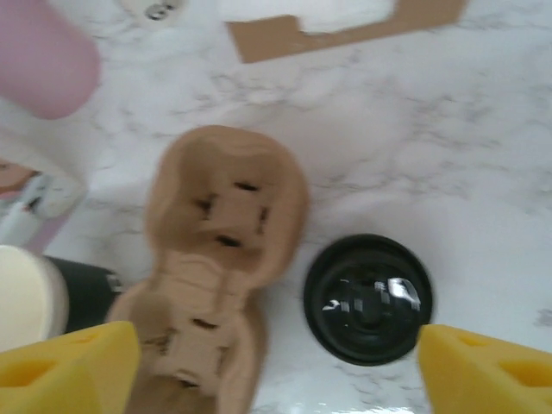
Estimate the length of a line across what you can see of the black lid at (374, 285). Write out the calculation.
Actual span: about 8.8 cm
Edges: (334, 354), (399, 244)
Apparent span = sqrt((399 - 334)^2 + (354 - 244)^2) = 128 px
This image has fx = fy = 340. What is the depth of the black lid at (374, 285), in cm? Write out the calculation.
Distance from the camera = focal length * actual span / apparent span = 340 * 8.8 / 128 = 23.4 cm
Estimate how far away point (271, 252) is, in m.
0.224
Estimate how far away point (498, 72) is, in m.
0.293
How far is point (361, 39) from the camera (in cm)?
31.7
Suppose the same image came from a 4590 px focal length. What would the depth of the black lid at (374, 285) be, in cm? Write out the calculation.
Distance from the camera = focal length * actual span / apparent span = 4590 * 8.8 / 128 = 315.6 cm
